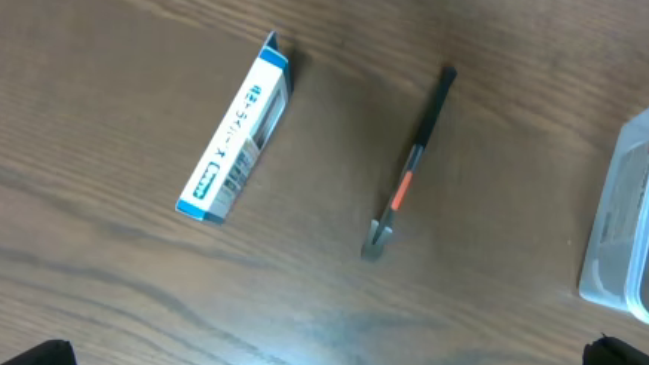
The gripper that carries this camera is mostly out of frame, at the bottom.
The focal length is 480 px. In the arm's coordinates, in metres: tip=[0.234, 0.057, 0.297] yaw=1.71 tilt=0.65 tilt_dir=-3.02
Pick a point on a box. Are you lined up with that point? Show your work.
Box: pixel (244, 132)
Going straight down, the gripper lands at: (336, 304)
Error right in the image ≈ -0.068 m
Error up in the image ≈ 0.122 m
Image right, in the arm's axes = (cos(yaw), sin(yaw)) = (cos(1.71), sin(1.71)) = (-0.139, 0.990)
Image up, in the arm's axes = (-sin(yaw), cos(yaw)) = (-0.990, -0.139)
Move = error right × image right + error up × image up = -0.068 × (-0.139, 0.990) + 0.122 × (-0.990, -0.139) = (-0.111, -0.084) m
Goal = tip + move = (0.234, 0.057) + (-0.111, -0.084) = (0.123, -0.027) m
Distance to move = √((-0.111)² + (-0.084)²) = 0.139 m
Lined up (within 0.02 m)? 0.139 ≥ 0.02, so no
